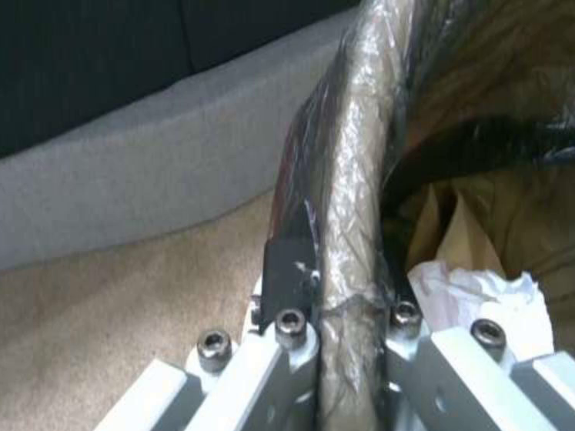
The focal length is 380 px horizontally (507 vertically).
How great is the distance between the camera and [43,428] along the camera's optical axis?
420mm

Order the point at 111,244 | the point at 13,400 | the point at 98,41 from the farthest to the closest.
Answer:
the point at 111,244 → the point at 13,400 → the point at 98,41

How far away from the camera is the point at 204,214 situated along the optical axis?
1.817 ft

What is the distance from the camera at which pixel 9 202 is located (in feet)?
1.408

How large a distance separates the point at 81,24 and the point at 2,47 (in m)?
0.068

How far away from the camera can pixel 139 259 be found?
53.3 cm

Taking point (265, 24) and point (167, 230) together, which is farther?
point (167, 230)

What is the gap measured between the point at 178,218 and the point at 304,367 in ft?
1.557

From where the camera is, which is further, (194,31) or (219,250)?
(219,250)

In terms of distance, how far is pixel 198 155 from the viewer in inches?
19.06

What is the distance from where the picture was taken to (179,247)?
547mm

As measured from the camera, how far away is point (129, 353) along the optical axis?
0.469 meters

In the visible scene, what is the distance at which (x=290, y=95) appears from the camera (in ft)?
1.675

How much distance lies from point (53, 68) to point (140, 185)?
15.1 cm

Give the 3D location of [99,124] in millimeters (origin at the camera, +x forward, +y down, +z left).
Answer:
(415, -77, 213)

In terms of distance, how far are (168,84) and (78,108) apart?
9.9 cm

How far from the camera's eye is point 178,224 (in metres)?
0.545

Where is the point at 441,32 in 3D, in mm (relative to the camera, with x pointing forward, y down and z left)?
(132, -47, -53)

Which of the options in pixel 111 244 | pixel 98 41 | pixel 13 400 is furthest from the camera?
pixel 111 244

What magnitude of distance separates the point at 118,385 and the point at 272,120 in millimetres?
326

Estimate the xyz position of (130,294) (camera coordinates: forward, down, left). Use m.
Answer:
(0.506, 0.082, 0.218)

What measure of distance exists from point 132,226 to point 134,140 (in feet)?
0.396
